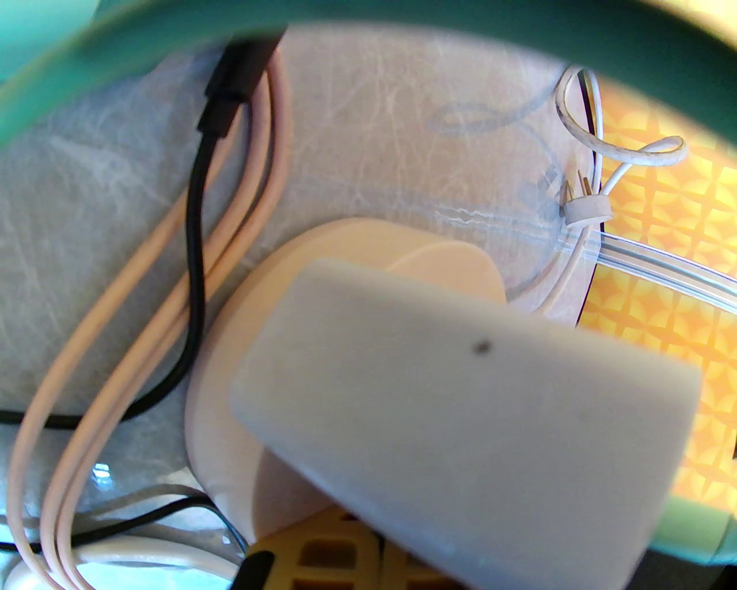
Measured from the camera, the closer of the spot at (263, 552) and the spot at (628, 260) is the spot at (263, 552).
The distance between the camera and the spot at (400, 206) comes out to 4 inches.
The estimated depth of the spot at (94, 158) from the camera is 2 inches.
